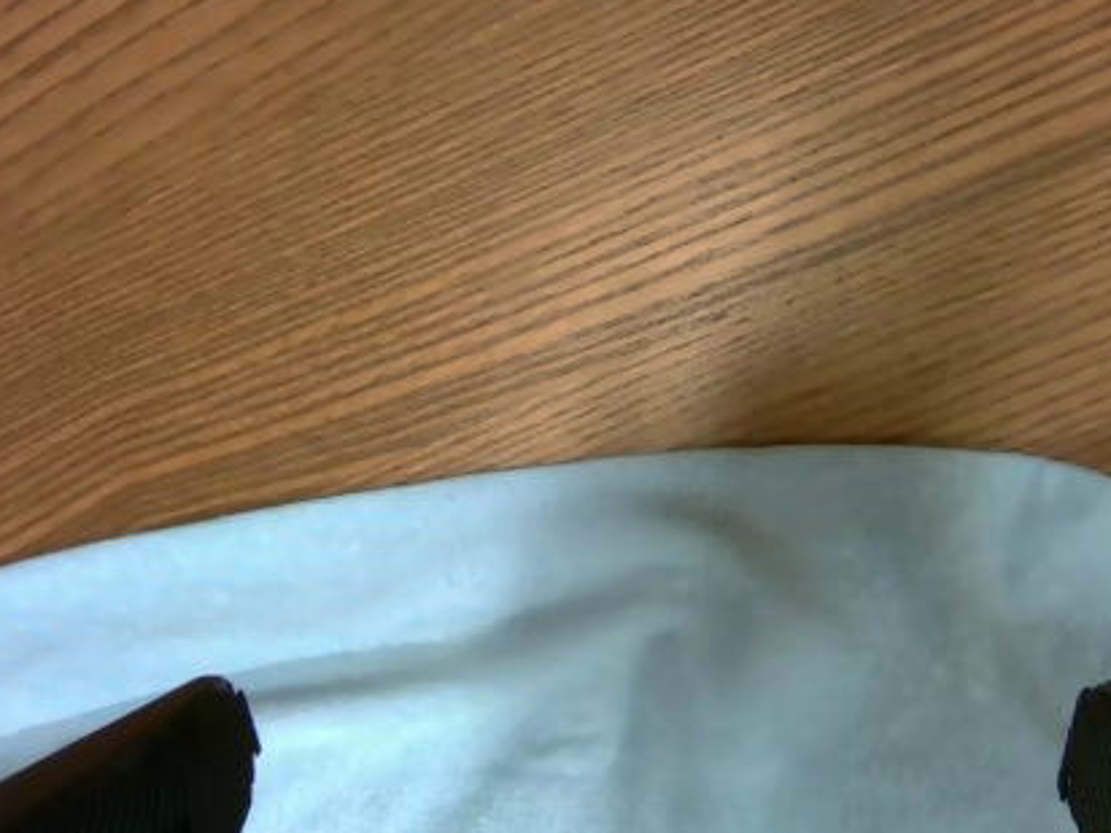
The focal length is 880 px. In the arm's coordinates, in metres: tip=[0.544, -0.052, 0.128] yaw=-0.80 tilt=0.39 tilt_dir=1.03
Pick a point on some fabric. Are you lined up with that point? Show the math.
Fabric: at (680, 669)
Where the gripper would land: (712, 516)
Gap right in the picture: about -0.007 m
Gap up in the picture: about -0.040 m
Picture right, in the arm's axes = (cos(yaw), sin(yaw)) = (cos(-0.80), sin(-0.80)) = (0.697, -0.717)
Picture up, in the arm's axes = (-sin(yaw), cos(yaw)) = (0.717, 0.697)
Move = gap right * picture right + gap up * picture up = -0.007 * (0.697, -0.717) + (-0.040) * (0.717, 0.697) = (-0.034, -0.023) m
Goal = tip + move = (0.544, -0.052) + (-0.034, -0.023) = (0.510, -0.075) m
Distance to move = sqrt((-0.034)^2 + (-0.023)^2) = 0.041 m
Lined up (within 0.02 m)? 0.041 >= 0.02, so no
